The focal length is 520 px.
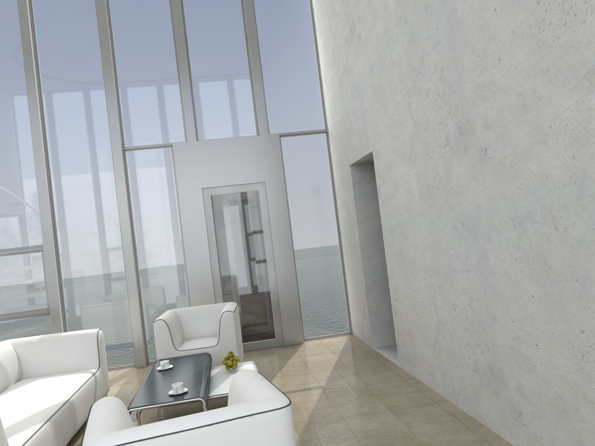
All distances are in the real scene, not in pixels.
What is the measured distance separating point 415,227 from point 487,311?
44.6 inches

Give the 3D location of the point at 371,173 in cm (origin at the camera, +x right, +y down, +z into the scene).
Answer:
(85, -57, 594)

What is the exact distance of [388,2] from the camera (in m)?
4.16

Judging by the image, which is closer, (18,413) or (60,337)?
(18,413)

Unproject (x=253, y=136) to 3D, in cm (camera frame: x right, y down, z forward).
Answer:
(-57, -110, 658)

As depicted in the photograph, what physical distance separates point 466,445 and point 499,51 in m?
2.26

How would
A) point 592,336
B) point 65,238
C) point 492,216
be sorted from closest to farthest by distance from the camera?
1. point 592,336
2. point 492,216
3. point 65,238

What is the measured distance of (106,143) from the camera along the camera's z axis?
6.44 metres

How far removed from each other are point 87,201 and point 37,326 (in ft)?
5.29

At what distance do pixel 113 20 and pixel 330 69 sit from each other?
9.27 ft

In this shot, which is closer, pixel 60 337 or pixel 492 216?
pixel 492 216

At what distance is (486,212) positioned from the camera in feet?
9.89

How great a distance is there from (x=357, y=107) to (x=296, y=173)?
1629mm

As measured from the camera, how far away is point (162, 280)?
6463 millimetres

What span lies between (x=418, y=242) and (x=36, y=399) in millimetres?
3143

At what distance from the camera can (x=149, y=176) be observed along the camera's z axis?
6.49 m

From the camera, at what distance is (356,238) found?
6.00 meters

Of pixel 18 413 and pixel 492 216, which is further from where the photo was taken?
pixel 18 413

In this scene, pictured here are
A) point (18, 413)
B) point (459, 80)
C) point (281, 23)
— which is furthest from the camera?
point (281, 23)

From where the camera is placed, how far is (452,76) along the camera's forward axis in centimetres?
323

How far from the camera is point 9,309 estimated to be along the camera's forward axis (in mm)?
6192

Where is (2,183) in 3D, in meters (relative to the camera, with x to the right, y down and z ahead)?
(-3.58, -0.48, 6.24)

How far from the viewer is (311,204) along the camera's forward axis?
6.77 meters
